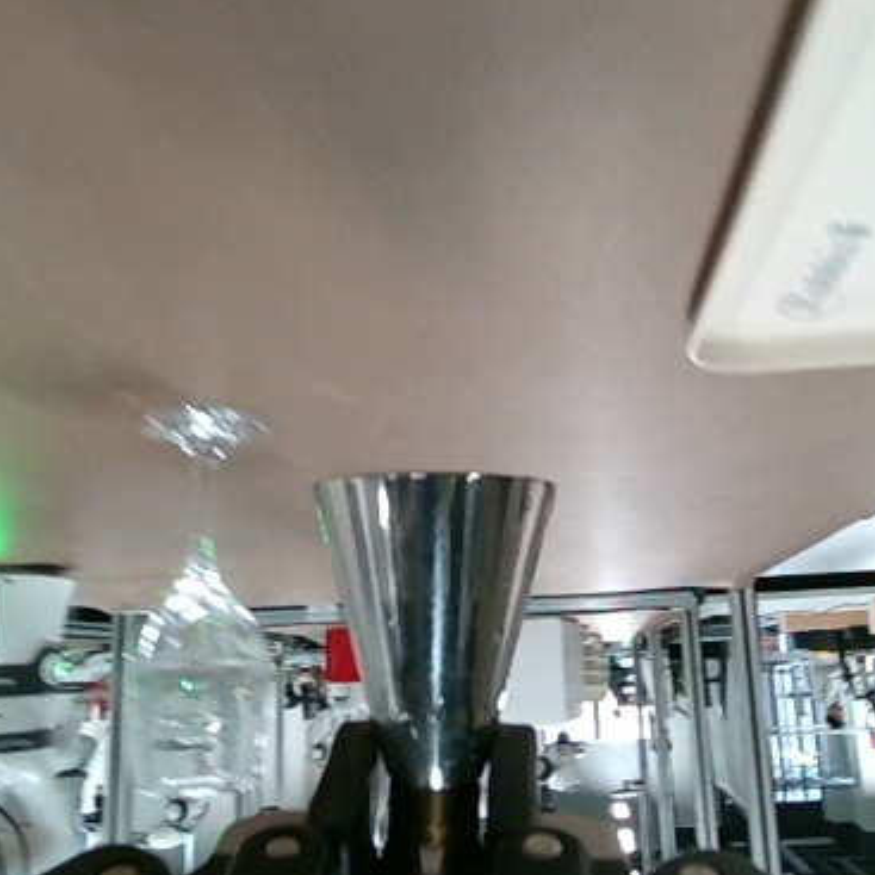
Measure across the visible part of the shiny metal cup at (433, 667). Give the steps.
True size: about 4.9 cm
Edges: (433, 473), (433, 790)
Size in pixels = 790 - 473 = 317 px
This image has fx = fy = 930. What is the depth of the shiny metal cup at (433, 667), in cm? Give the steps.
Distance from the camera = focal length * true size / size in pixels = 930 * 4.9 / 317 = 14.4 cm
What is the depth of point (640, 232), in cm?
31.0
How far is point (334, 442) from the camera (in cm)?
57.0
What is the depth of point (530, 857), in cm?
11.6
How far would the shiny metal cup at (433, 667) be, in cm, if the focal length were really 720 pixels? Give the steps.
Distance from the camera = focal length * true size / size in pixels = 720 * 4.9 / 317 = 11.1 cm
